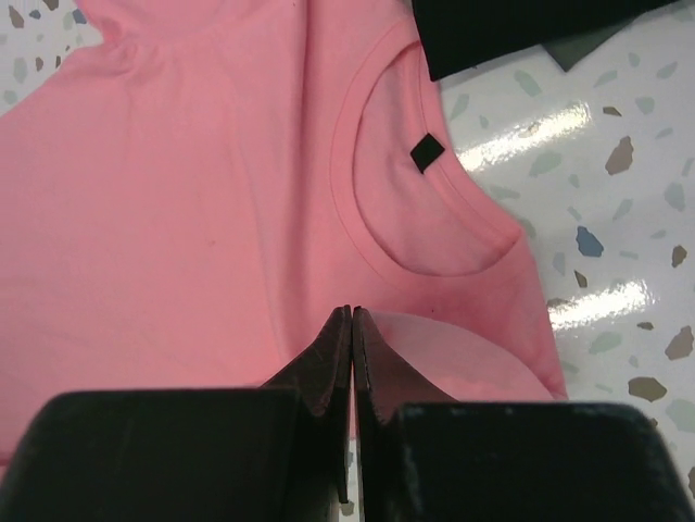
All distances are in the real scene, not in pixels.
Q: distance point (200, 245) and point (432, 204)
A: About 18.4 centimetres.
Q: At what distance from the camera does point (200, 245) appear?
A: About 33.8 centimetres.
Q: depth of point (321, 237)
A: About 30.9 centimetres.
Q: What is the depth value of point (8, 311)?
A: About 41.0 centimetres.
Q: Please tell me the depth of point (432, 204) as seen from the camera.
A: About 28.4 centimetres.
